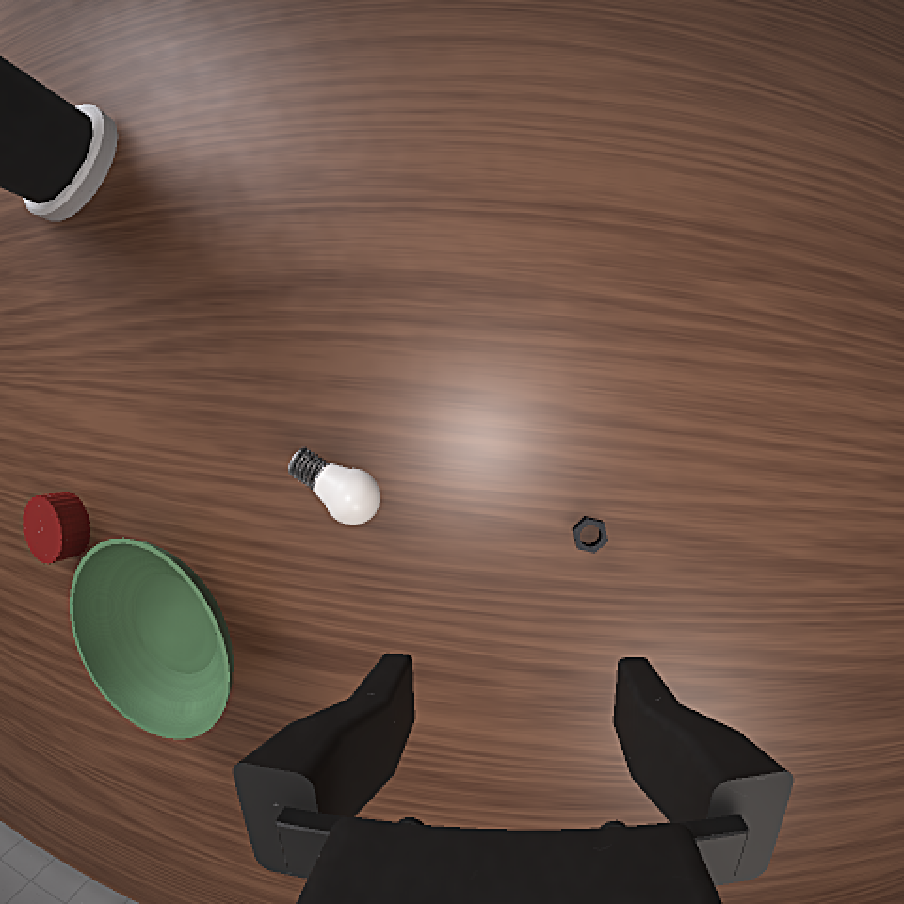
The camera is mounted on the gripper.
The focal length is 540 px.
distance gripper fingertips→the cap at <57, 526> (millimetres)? Distance is 304mm.
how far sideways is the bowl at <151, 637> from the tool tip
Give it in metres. From here, 0.23m left.
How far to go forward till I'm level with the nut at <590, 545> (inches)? About 5in.
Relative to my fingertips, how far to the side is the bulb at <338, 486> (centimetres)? My estimate is 8cm left.
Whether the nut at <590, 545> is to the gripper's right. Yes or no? yes
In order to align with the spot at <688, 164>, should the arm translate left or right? Right.
